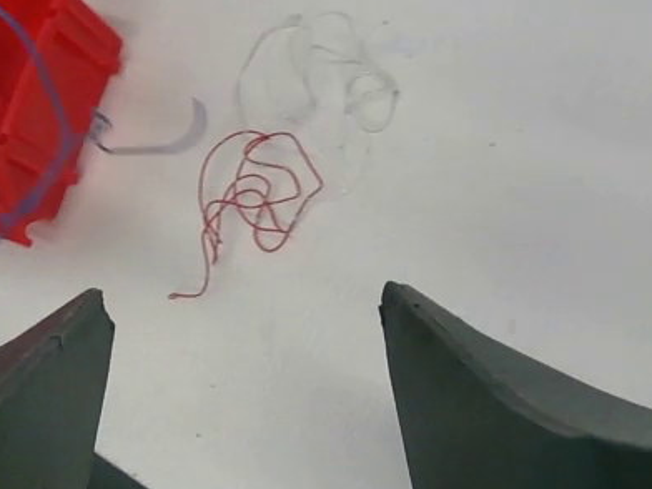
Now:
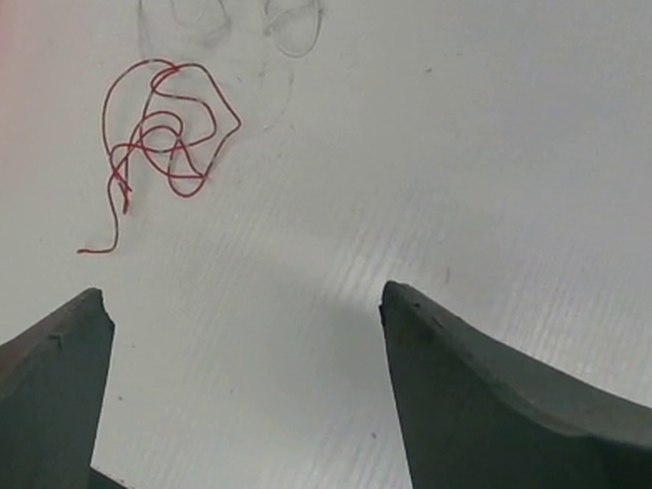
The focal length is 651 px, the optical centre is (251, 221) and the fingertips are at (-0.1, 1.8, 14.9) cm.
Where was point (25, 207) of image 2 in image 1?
[126, 255]
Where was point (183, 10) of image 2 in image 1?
[275, 91]
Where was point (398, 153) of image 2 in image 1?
[463, 217]
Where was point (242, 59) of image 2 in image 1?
[324, 133]
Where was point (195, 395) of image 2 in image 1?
[268, 434]
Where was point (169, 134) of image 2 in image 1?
[257, 196]
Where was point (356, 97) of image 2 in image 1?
[426, 167]
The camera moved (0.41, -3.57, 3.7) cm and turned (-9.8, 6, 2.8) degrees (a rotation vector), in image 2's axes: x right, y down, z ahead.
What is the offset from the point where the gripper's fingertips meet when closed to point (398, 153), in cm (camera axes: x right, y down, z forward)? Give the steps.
Same point in image 1: (463, 217)
Lens distortion: small
With the camera's turn undone = (463, 217) rotated by (9.8, -6, -2.8) degrees = (389, 97)
Disparity in y = 97 - 153 = -56 px
Pixels from centre = 97 - 221 = -124 px
Depth = (focal length * move down - pixels from centre * move ahead) / disparity = (651 * (-3.57) - (-124) * 3.7) / (-56) = (-2324.07 - (-458.8)) / (-56) = -1865.27 / (-56) = 33.3 cm
Right of the camera = (x - centre x) * depth / focal length = (398 - 251) * 33.3 / 651 = 7.5 cm
Down from the camera = (y - centre y) * depth / focal length = (153 - 221) * 33.3 / 651 = -3.5 cm
From the fingertips = (right, down, depth) - fingertips = (7.5, -3.5, 33.3) - (-0.1, 1.8, 14.9) = (7.6, -5.3, 18.4) cm
Between the fingers? no
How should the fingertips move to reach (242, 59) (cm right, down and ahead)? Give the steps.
Same point in image 1: (324, 133)
Lens distortion: small
With the camera's turn undone = (324, 133) rotated by (9.8, -6, -2.8) degrees = (250, 15)
Disparity in y = 15 - 59 = -44 px
Pixels from centre = 15 - 221 = -206 px
Depth = (focal length * move down - pixels from centre * move ahead) / disparity = (651 * (-3.57) - (-206) * 3.7) / (-44) = (-2324.07 - (-762.2)) / (-44) = -1561.87 / (-44) = 35.5 cm
Right of the camera = (x - centre x) * depth / focal length = (242 - 251) * 35.5 / 651 = -0.5 cm
Down from the camera = (y - centre y) * depth / focal length = (59 - 221) * 35.5 / 651 = -8.8 cm
From the fingertips = (right, down, depth) - fingertips = (-0.5, -8.8, 35.5) - (-0.1, 1.8, 14.9) = (-0.4, -10.6, 20.6) cm
Between the fingers? no
